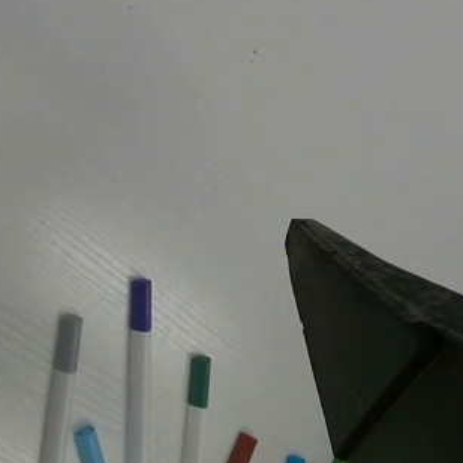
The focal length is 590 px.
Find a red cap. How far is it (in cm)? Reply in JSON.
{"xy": [240, 457], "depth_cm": 38.5}
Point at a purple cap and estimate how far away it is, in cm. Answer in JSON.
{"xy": [140, 286], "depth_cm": 35.4}
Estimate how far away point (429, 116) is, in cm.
47.6
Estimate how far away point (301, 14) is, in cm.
41.6
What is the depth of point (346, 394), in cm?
10.9
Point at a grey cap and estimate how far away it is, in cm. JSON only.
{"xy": [71, 324], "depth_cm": 33.4}
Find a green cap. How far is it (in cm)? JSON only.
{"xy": [200, 367], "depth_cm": 37.2}
